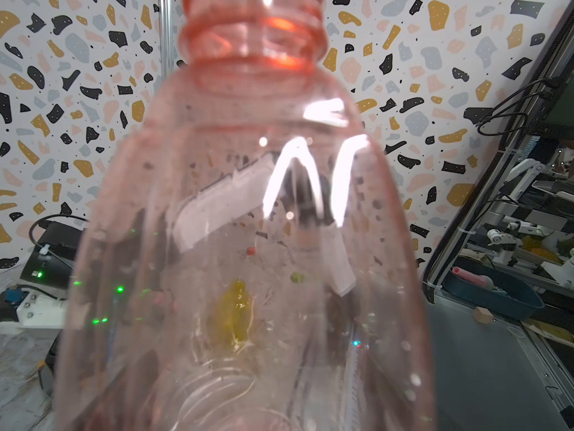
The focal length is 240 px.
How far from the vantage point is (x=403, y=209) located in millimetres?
714

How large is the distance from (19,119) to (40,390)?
0.539 metres

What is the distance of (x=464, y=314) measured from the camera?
75.8 cm

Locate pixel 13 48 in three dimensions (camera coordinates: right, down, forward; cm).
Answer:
(-57.8, -33.1, 45.8)

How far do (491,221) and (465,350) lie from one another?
30.7cm

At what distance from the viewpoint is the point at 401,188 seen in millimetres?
764

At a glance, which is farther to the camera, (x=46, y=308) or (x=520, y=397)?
(x=520, y=397)

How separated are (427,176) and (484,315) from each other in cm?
39.6

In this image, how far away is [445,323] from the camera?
2.314 feet

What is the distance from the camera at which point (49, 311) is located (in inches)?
11.80

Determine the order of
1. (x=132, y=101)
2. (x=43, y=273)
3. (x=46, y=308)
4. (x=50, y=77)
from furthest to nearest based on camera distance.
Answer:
(x=132, y=101), (x=50, y=77), (x=46, y=308), (x=43, y=273)

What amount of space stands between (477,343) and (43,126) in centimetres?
120.9

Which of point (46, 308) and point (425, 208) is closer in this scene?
point (46, 308)

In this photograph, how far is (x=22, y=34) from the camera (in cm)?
46.7

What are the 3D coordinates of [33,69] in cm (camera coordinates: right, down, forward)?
(-57.7, -31.1, 49.7)

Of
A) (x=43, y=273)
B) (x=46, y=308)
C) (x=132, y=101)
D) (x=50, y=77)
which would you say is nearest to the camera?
(x=43, y=273)

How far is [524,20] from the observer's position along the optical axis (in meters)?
0.581

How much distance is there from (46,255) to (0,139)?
46.6 centimetres

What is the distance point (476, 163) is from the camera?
0.687m

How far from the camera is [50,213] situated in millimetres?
593

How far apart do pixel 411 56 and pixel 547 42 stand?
0.797 ft

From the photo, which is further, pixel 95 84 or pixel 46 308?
pixel 95 84

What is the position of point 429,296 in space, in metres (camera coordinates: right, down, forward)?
(0.429, 0.233, 0.782)
